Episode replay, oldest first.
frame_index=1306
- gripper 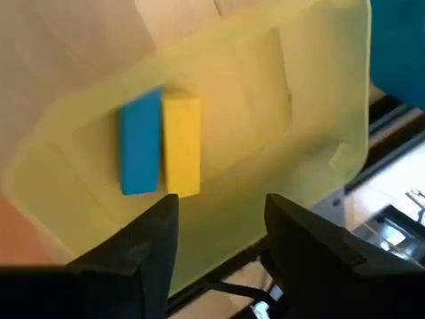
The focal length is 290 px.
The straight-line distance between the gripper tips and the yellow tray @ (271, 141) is 0.148 m.
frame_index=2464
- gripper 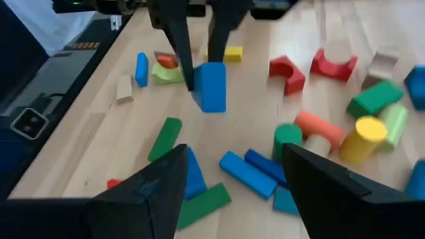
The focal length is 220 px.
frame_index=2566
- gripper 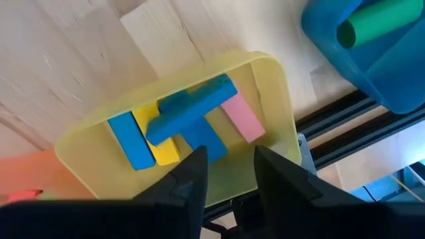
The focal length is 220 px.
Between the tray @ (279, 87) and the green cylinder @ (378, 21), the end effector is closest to the tray.
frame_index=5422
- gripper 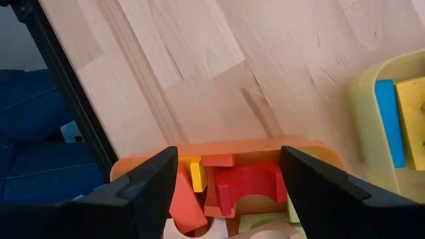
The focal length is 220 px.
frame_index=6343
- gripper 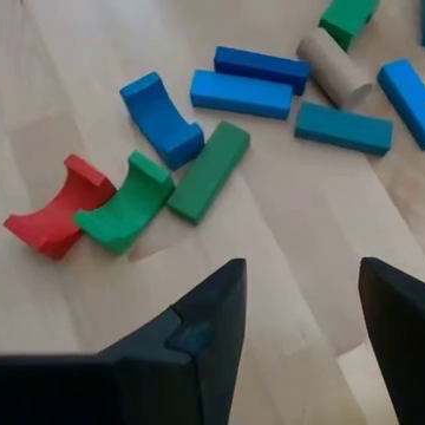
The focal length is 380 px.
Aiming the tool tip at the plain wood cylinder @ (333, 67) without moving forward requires 0.038 m right and 0.057 m up.
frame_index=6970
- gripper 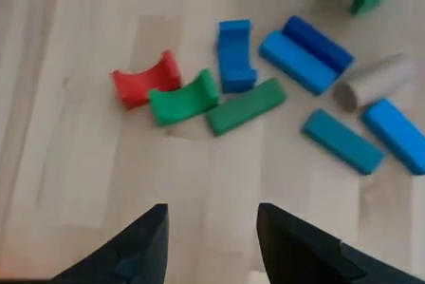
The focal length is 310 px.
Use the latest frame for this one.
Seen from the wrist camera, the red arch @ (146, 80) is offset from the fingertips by 0.045 m left.
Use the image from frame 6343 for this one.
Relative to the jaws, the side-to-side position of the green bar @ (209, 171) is 0.053 m left.
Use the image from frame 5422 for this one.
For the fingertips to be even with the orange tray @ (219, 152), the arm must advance 0.069 m.
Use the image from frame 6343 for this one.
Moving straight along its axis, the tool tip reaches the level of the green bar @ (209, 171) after 0.164 m.
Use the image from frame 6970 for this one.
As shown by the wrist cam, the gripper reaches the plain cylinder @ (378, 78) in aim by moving up.
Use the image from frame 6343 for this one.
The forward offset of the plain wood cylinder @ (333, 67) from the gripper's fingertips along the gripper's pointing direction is 0.216 m.
